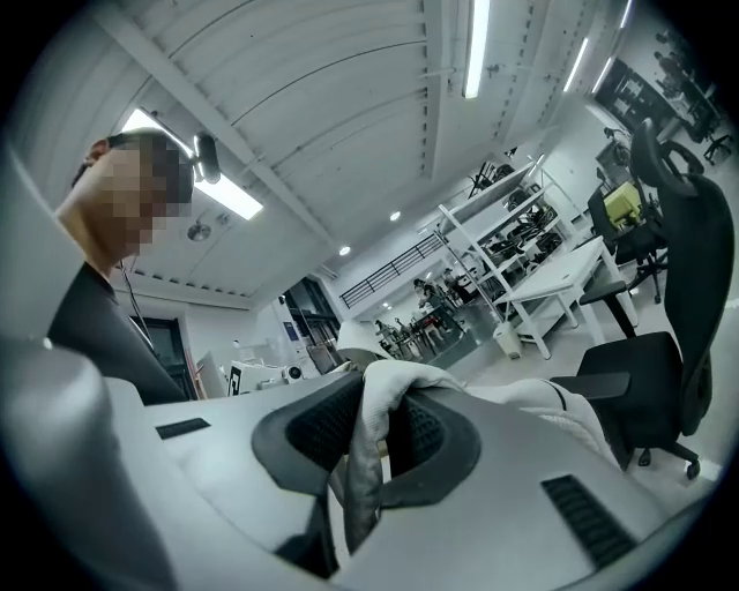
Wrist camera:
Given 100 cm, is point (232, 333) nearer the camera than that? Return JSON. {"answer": false}
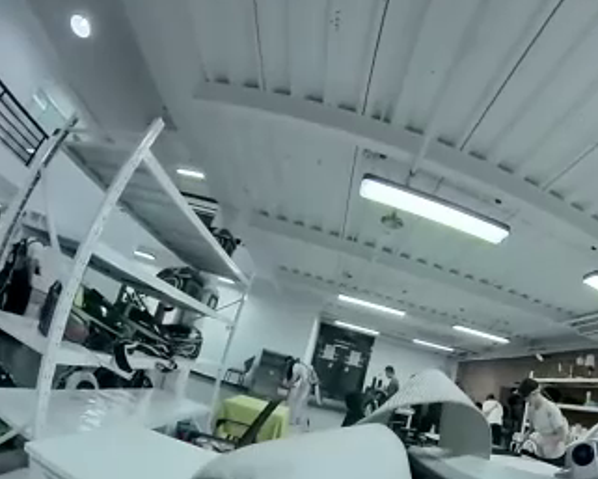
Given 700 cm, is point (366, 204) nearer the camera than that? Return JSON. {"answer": true}
